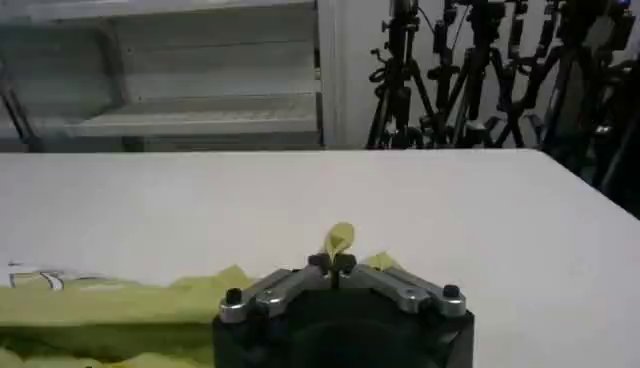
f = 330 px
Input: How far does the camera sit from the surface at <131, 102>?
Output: 142.8 cm
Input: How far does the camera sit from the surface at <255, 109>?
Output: 119.7 cm
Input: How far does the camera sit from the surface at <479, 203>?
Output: 41.0 cm
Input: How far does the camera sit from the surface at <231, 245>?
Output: 35.7 cm
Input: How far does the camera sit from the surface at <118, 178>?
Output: 54.1 cm
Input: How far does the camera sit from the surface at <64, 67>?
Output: 115.3 cm
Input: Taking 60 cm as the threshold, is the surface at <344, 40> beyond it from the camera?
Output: yep
